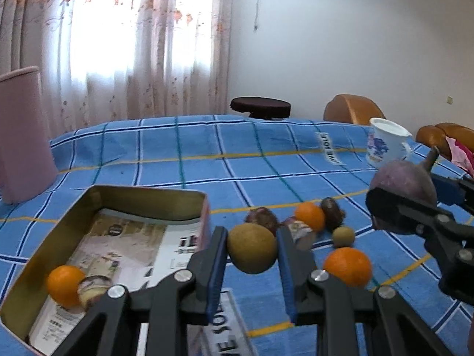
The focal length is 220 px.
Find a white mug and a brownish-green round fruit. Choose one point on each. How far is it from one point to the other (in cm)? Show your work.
White mug: pixel (387, 137), depth ≈ 40.2 cm
Brownish-green round fruit: pixel (253, 249), depth ≈ 10.3 cm
Offset across the image ≈ 30.7 cm
Depth offset = 40.2 - 10.3 = 29.9 cm
Straight-line distance = √(offset across the image² + depth offset²) = √(30.7² + 29.9²) = 42.9 cm
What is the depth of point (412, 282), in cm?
17.3
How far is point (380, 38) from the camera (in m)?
1.862
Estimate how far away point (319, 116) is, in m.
2.432
